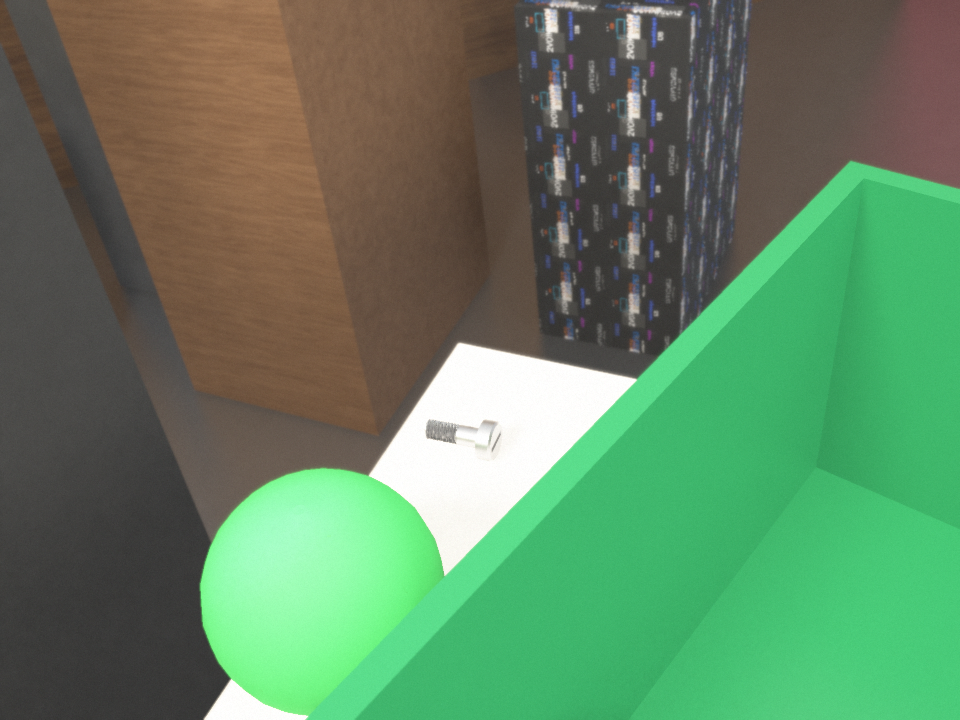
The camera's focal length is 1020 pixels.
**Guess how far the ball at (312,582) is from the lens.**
26.6 cm.

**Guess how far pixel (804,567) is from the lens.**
32.8 cm.

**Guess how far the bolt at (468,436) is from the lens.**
37.8 cm.

